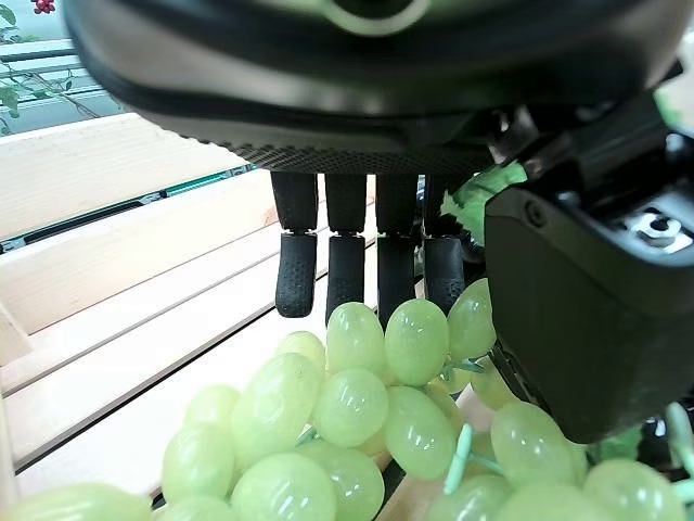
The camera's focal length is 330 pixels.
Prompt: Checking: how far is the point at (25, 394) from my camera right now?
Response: 189 millimetres

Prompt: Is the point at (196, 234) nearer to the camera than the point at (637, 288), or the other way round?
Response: the point at (637, 288)

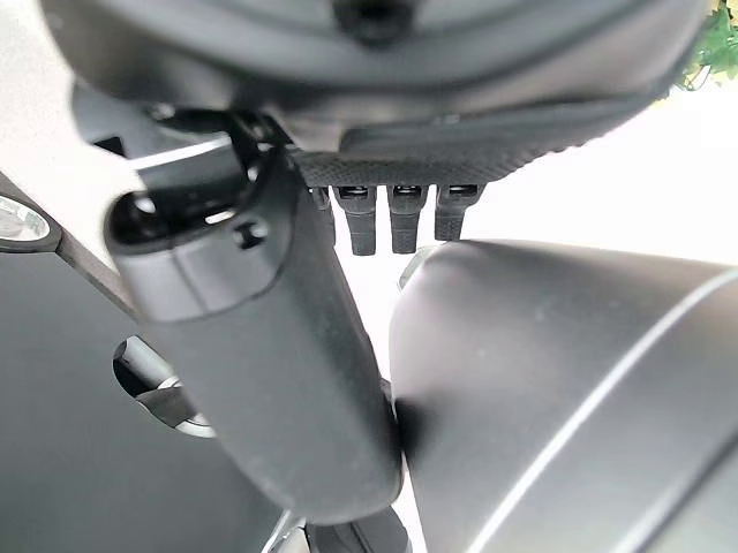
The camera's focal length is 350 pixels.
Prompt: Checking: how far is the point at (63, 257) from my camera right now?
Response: 620 millimetres

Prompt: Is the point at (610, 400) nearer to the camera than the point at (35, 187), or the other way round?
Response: the point at (610, 400)

